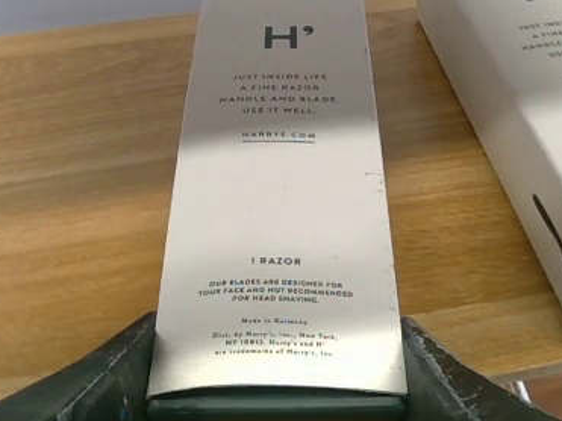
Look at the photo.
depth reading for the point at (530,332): 162 mm
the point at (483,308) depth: 168 mm
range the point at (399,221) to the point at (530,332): 53 mm
